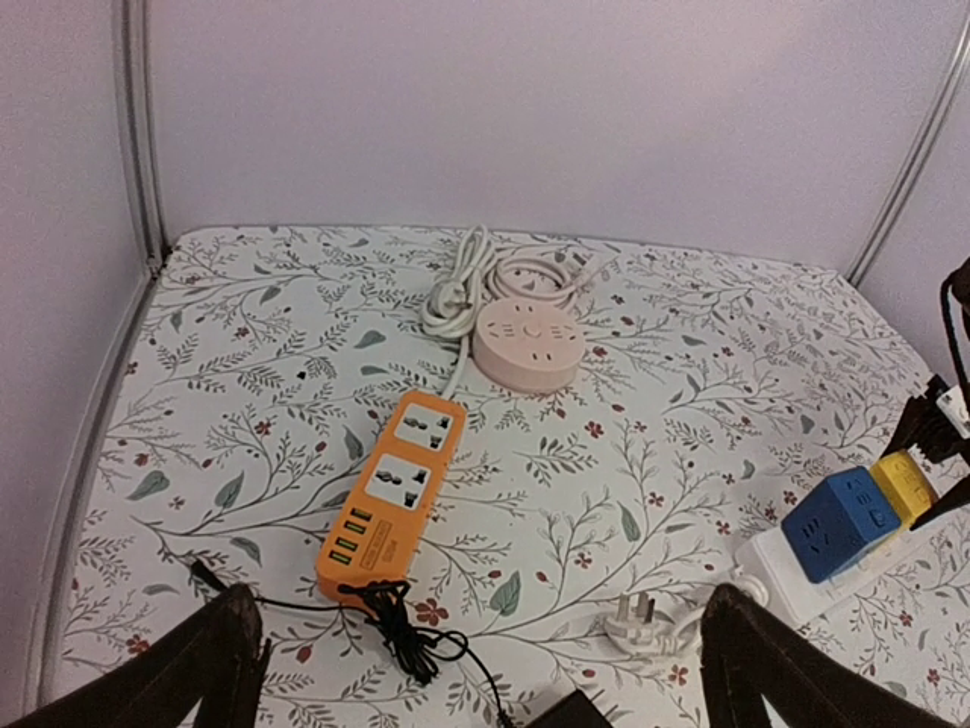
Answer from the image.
Q1. If the camera stays put, does the blue cube @ (846, 514) need to go right or left to end up horizontally centred?
A1. Left

Q2. From the camera's viewpoint, is the yellow cube @ (901, 478) to the left of the gripper?
A2. No

Q3. Please identify whether the pink round socket or the orange power strip is farther from the gripper's fingertips.
A3. The pink round socket

Q4. Thinking about the pink round socket, would the blue cube @ (846, 514) need to go farther away from the camera or closer to the camera to end up in the same spot?
A4. Farther

Q5. For the pink round socket to reach the blue cube @ (846, 514), which vertical direction in the image does it need to move?
A5. Down

